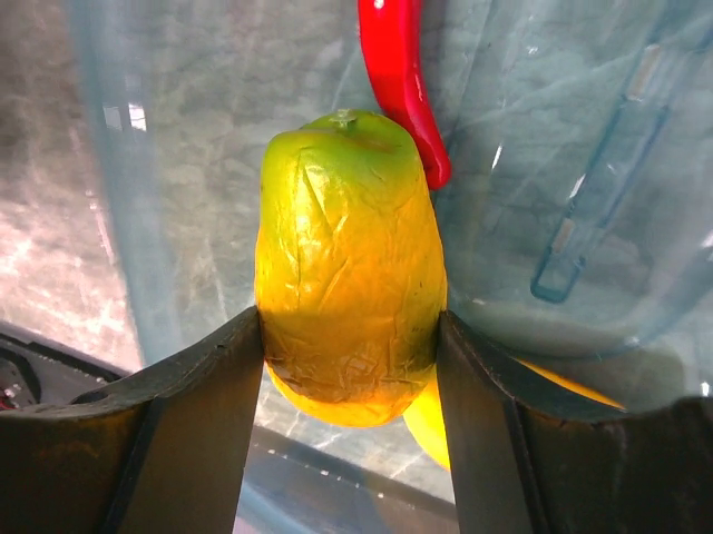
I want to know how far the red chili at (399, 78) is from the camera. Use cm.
Somewhere near 13.2 centimeters.
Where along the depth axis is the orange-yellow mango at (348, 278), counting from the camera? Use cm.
11.8 centimeters from the camera.
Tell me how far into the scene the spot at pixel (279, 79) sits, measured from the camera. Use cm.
It's roughly 16.8 centimeters from the lens.
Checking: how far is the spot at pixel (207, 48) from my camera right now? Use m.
Somewhere near 0.172 meters.
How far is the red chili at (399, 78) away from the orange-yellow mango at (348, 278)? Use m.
I get 0.064 meters.
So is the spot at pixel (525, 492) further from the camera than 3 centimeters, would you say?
Yes
